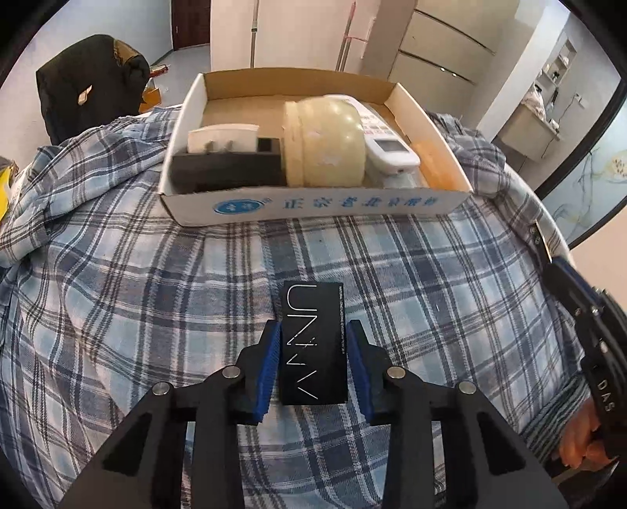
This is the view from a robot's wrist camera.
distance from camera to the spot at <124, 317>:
11.7 cm
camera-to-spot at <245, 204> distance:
13.9 cm
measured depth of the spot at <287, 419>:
11.2 cm
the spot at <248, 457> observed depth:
9.8 cm
